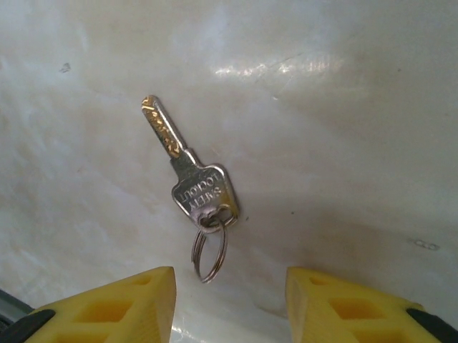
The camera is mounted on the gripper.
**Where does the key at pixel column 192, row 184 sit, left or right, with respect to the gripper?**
Left.

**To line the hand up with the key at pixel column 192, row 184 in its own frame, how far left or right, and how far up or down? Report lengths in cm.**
1.4 centimeters left, then 2.5 centimeters up.

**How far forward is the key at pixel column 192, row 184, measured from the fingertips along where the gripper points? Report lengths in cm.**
Roughly 2.0 centimeters.

